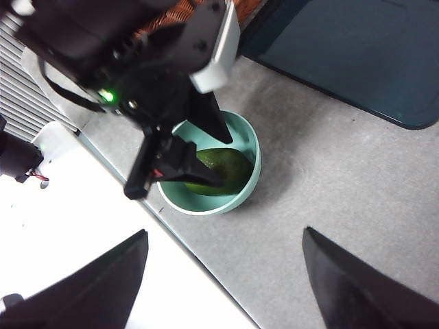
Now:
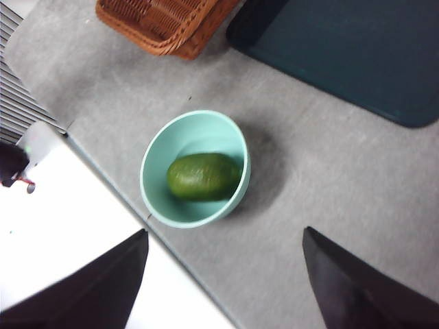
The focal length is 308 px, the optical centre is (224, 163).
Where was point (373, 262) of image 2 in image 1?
[376, 251]
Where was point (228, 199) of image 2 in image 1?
[238, 192]
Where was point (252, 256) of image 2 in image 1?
[261, 246]
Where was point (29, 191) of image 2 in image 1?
[42, 187]
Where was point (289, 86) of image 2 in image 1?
[297, 91]
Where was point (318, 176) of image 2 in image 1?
[324, 172]
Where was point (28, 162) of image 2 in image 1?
[42, 159]
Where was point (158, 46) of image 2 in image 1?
hidden
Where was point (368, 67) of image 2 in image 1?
[371, 74]
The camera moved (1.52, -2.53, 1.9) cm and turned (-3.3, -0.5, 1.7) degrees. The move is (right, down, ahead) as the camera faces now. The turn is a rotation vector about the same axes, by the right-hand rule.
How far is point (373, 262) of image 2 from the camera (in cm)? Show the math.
In image 1: (376, 251)
Lens distortion: small
With the camera's turn undone = (376, 251) rotated by (3.3, 0.5, -1.7) degrees = (379, 228)
Disparity in y = 228 - 262 = -34 px
Pixels from centre = 228 - 163 = 65 px
Depth = (focal length × move down - pixels from centre × move ahead) / disparity = (308 × (-2.53) - 65 × 1.9) / (-34) = (-779.24 - 123.5) / (-34) = -902.74 / (-34) = 26.6 cm
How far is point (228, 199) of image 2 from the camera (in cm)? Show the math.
In image 1: (238, 192)
Lens distortion: small
With the camera's turn undone = (238, 192) rotated by (3.3, 0.5, -1.7) degrees = (241, 174)
Disparity in y = 174 - 199 = -25 px
Pixels from centre = 174 - 163 = 11 px
Depth = (focal length × move down - pixels from centre × move ahead) / disparity = (308 × (-2.53) - 11 × 1.9) / (-25) = (-779.24 - 20.9) / (-25) = -800.14 / (-25) = 32.0 cm
